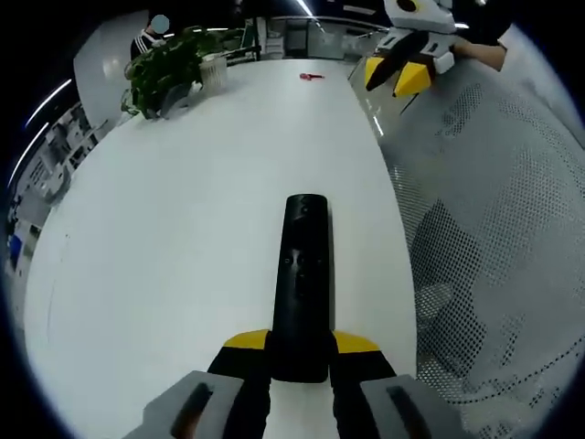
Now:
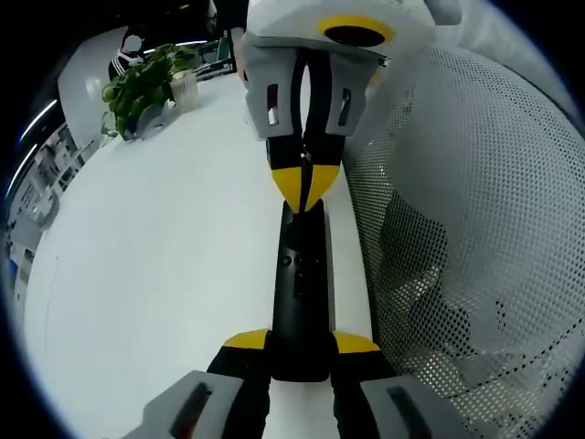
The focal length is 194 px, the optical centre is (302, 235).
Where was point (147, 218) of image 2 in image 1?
[177, 201]
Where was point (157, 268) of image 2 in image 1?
[191, 256]
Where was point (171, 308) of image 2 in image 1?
[209, 301]
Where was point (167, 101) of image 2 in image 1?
[193, 83]
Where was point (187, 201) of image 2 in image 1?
[225, 187]
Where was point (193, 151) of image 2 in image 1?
[226, 135]
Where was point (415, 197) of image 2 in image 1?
[452, 209]
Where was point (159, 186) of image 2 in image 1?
[190, 168]
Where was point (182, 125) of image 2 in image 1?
[210, 108]
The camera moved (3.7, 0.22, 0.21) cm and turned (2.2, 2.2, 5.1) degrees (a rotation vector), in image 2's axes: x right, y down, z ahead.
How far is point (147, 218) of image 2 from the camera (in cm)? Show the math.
Same point in image 1: (177, 201)
Lens distortion: too large to triangulate
Depth by eye: about 18.4 cm
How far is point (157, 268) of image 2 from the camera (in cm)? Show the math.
Same point in image 1: (191, 256)
Lens distortion: too large to triangulate
Depth by eye: about 14.8 cm
